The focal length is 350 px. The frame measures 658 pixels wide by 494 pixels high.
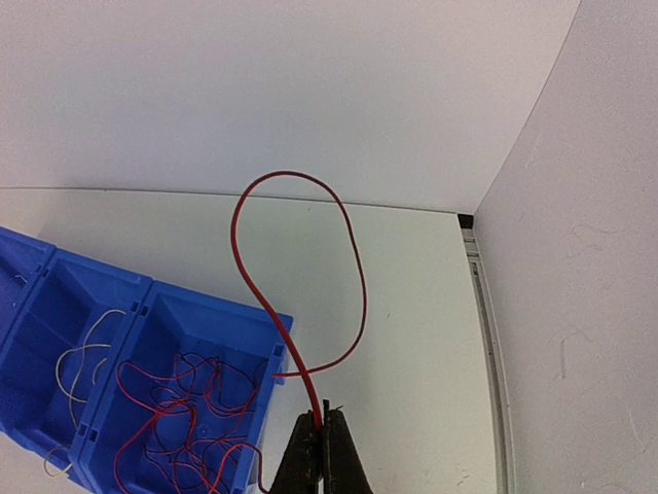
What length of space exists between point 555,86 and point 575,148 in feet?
0.307

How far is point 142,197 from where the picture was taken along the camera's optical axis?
55.3 cm

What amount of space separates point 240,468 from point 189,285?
0.279 m

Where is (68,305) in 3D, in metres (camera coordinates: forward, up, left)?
(0.372, -0.074, 0.327)

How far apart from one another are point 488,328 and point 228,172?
1.511ft

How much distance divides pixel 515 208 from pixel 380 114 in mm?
234

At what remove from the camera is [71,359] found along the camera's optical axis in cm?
37.5

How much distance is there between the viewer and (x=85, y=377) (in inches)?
14.38

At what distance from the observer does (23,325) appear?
29.4 cm

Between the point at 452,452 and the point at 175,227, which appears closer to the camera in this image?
the point at 452,452

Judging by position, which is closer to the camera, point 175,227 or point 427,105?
point 427,105

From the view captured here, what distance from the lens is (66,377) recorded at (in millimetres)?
360

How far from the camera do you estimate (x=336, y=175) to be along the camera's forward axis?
53.2 cm

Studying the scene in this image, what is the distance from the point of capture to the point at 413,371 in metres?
0.419

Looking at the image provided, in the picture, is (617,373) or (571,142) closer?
(617,373)

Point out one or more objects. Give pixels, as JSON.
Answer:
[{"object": "red cable", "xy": [294, 174]}]

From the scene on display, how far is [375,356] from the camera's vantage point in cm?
42.8

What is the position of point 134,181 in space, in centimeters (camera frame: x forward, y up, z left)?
(54.7, 11.4, 32.5)
